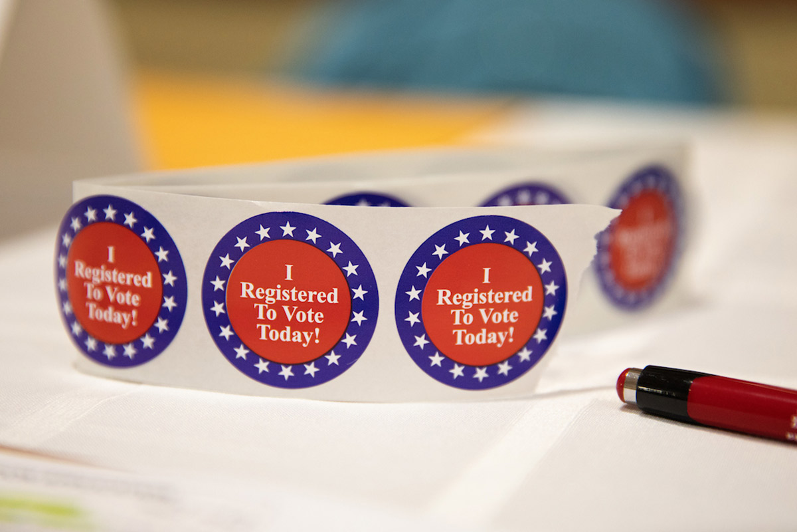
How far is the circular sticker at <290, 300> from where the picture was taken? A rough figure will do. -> It's 33 centimeters away.
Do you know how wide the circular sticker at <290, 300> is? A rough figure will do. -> The circular sticker at <290, 300>: about 5 centimeters.
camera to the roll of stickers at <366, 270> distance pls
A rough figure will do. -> Somewhere near 33 centimeters.
